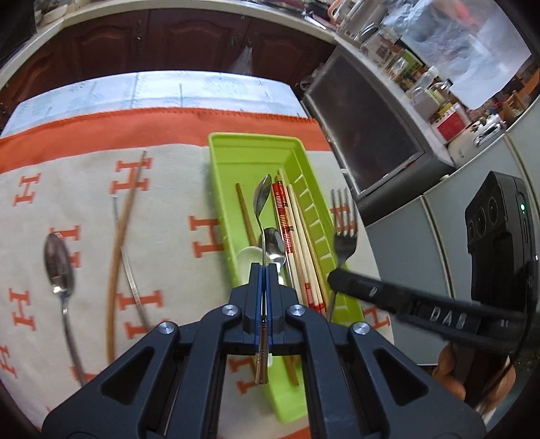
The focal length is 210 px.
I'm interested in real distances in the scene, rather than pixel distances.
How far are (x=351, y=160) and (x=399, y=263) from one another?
0.374 meters

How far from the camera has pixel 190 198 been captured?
0.682ft

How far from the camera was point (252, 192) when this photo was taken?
237mm

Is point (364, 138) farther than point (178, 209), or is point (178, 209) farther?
point (364, 138)

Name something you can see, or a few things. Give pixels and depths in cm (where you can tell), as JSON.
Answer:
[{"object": "metal spoon", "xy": [262, 202]}, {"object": "green tray", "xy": [233, 215], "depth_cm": 21.6}, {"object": "fork", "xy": [344, 232]}]

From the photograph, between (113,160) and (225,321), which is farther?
(113,160)

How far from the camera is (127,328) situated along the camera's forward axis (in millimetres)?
132

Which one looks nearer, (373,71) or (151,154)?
(151,154)

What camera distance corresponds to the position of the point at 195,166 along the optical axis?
22.6 centimetres

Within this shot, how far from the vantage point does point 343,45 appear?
1.806 feet

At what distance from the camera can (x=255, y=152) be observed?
0.240 m

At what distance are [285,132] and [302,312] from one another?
0.284 meters

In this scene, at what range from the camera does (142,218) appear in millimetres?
180

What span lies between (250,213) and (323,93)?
745mm

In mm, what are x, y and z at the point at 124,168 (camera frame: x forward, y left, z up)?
(191, 157, 50)

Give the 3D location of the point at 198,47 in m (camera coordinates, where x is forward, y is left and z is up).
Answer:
(0.536, 0.234, 0.584)

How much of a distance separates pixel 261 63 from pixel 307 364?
0.883 meters

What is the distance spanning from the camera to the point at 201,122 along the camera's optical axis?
25.7cm
